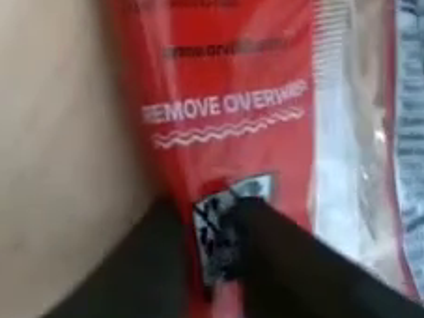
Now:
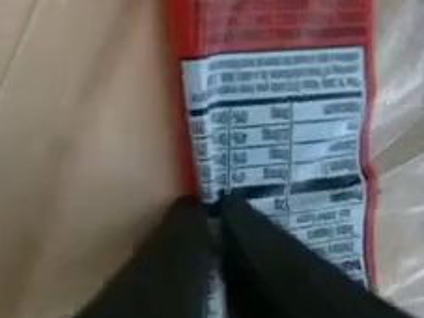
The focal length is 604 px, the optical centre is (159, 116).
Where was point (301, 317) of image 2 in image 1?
on the gripper
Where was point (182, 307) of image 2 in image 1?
on the gripper
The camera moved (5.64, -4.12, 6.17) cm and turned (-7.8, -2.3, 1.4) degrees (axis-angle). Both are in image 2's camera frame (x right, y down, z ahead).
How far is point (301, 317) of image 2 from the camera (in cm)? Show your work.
In image 1: it moves with the camera, so can't triangulate
Depth by eye ~ 6.4 cm
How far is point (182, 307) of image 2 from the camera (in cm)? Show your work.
In image 1: it moves with the camera, so can't triangulate
Depth by eye ~ 6.5 cm
